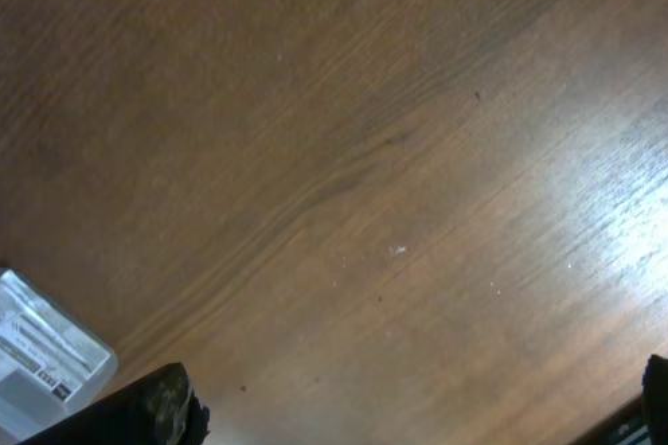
<question>Along the gripper's forward direction, how far do the fingertips have left to the container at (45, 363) in cm? Just the number.</question>
<answer>14.4</answer>
<question>The container is on the left or the right of the end effector?</question>
<answer>left</answer>
